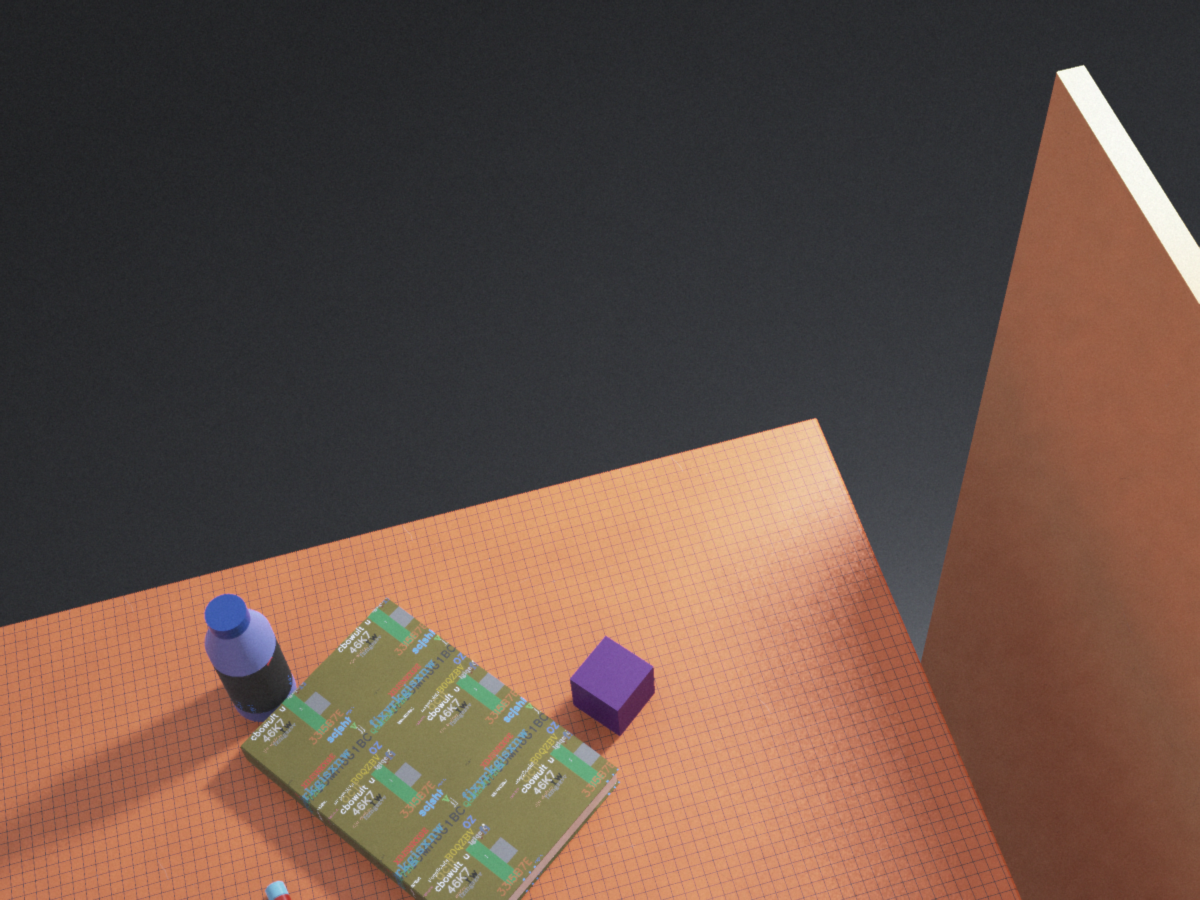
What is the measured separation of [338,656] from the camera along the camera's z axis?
1292 millimetres

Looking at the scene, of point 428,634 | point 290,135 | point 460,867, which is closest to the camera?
point 460,867

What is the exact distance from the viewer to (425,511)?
7.193ft

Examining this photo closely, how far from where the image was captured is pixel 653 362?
2308 mm

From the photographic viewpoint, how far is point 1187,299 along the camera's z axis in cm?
106.5

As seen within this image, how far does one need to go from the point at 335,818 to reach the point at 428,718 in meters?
0.10

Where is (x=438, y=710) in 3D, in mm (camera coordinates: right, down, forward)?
(-121, 195, 1262)

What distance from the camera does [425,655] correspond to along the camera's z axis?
50.74 inches

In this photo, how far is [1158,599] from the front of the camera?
4.017ft

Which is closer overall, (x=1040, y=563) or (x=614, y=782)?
(x=614, y=782)

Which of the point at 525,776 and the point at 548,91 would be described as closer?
the point at 525,776

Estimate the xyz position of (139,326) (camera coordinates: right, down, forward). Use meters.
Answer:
(-0.652, -0.175, 2.391)

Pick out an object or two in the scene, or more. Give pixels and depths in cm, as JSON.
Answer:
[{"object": "book", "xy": [430, 764], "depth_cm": 123.8}]

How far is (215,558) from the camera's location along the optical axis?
2169 millimetres

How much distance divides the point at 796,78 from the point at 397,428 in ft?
2.81

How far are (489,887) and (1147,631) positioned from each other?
0.52 metres

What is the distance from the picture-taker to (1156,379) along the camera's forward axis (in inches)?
44.78

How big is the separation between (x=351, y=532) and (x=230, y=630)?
991 millimetres
